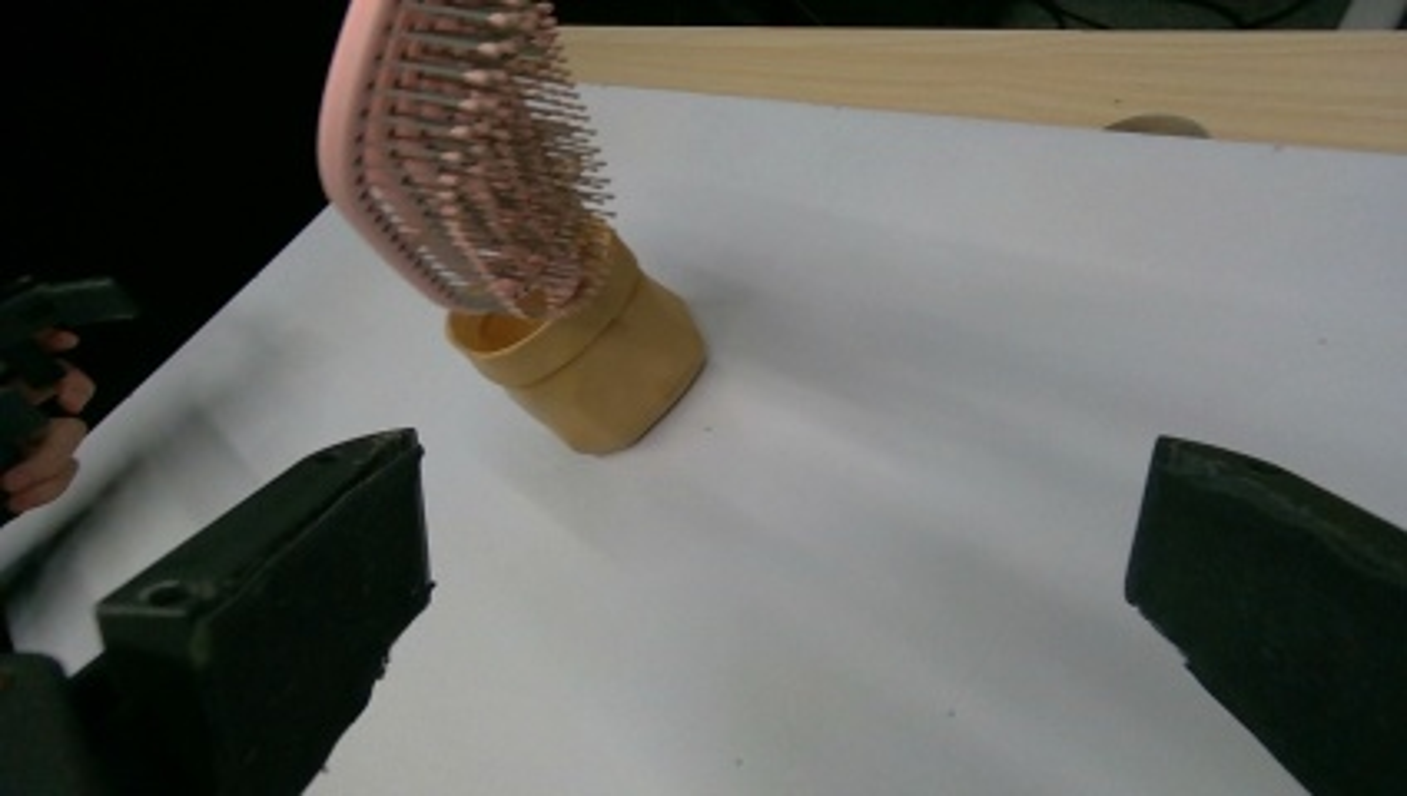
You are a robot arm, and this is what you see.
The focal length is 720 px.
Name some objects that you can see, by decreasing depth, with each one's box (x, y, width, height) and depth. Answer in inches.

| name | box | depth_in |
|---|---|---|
| tan cup | [448, 232, 259, 222] | 11.1 |
| pink hairbrush | [319, 0, 385, 454] | 5.8 |

